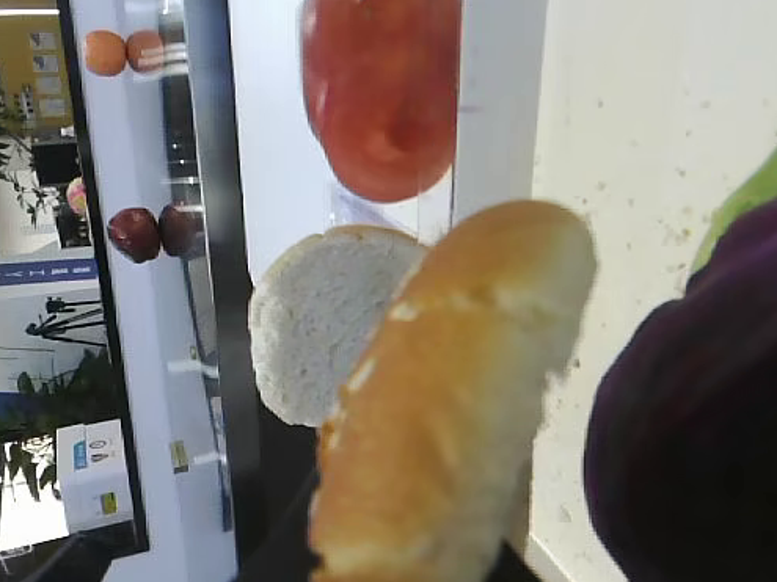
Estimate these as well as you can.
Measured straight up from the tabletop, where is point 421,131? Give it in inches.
Measured up from the tabletop, point 421,131 is at 1.0 inches.
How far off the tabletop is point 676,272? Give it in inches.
Point 676,272 is 0.0 inches above the tabletop.
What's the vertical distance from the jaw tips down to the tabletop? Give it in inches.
To bring its tips level with the tabletop, the hand must descend 3.9 inches.
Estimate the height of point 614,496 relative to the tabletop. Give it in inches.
Point 614,496 is 2.1 inches above the tabletop.
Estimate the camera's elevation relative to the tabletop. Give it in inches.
The camera is 5.4 inches above the tabletop.
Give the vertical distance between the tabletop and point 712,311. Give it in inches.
Relative to the tabletop, the height of point 712,311 is 1.4 inches.
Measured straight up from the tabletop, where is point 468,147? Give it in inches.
Point 468,147 is 0.8 inches above the tabletop.
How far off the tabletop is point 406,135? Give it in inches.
Measured up from the tabletop, point 406,135 is at 1.2 inches.
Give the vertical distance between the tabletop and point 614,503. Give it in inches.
Relative to the tabletop, the height of point 614,503 is 2.1 inches.
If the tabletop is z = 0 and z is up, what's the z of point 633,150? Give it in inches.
Relative to the tabletop, the height of point 633,150 is 0.0 inches.
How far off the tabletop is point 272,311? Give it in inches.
Relative to the tabletop, the height of point 272,311 is 3.0 inches.
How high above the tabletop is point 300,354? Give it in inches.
Point 300,354 is 2.7 inches above the tabletop.
